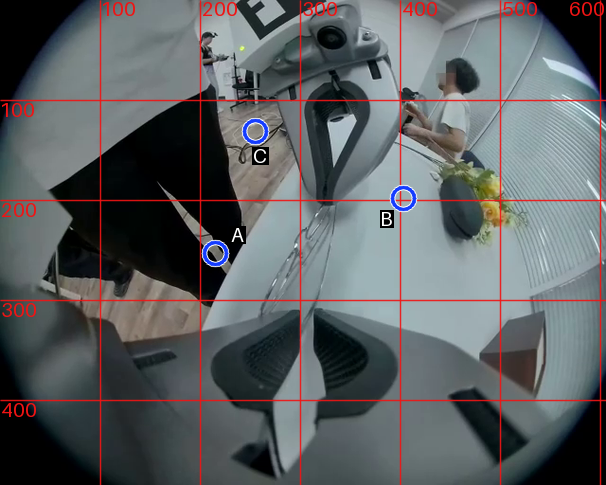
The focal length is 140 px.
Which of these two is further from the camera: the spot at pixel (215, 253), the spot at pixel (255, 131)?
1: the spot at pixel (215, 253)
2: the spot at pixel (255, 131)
2
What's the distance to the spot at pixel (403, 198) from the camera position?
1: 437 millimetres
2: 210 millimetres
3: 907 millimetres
2
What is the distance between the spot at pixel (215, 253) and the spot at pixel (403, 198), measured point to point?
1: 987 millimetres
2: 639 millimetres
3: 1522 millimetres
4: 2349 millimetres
1
